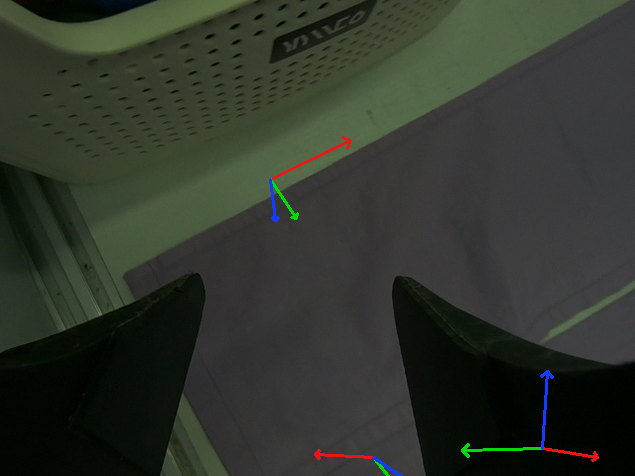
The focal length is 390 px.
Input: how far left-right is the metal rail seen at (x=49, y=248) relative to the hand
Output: left by 170 mm
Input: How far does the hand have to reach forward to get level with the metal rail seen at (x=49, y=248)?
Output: 78 mm
